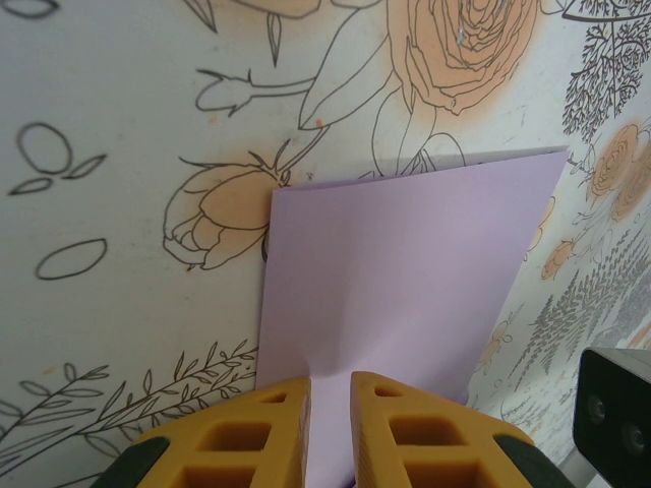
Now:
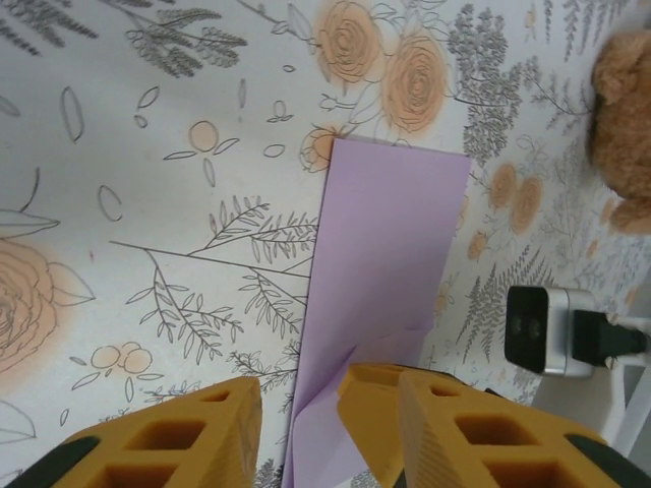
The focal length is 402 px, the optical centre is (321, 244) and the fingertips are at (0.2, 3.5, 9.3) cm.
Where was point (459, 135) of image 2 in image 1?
[559, 95]
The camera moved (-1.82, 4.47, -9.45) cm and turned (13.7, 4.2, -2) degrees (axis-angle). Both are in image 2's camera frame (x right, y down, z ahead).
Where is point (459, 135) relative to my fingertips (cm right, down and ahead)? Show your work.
In image 1: (559, 95)
Lens distortion: small
Corrected for the turn = (559, 95) rotated by (-13.7, -4.2, 2) degrees = (513, 208)
Shift in y = 208 - 135 = 73 px
Pixels from centre = 208 - 244 = -36 px
Depth = (focal length · move down - pixels from centre · move ahead) / shift = (402 · 4.47 - (-36) · (-9.45)) / 73 = (1796.94 - 340.2) / 73 = 1456.74 / 73 = 20.0 cm
Right of the camera = (x - centre x) · depth / focal length = (459 - 321) · 20.0 / 402 = 6.9 cm
Down from the camera = (y - centre y) · depth / focal length = (135 - 244) · 20.0 / 402 = -5.4 cm
Offset = (right, down, depth) - fingertips = (6.9, -5.4, 20.0) - (0.2, 3.5, 9.3) = (6.7, -8.9, 10.7) cm
Between the fingers? no
